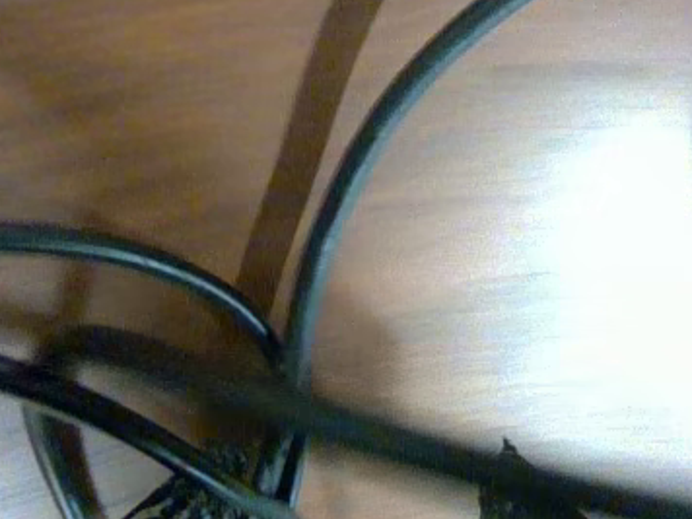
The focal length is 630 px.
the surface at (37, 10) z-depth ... 0.07 m
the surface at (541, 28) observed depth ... 0.09 m
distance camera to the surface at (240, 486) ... 0.09 m
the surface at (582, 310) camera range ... 0.11 m
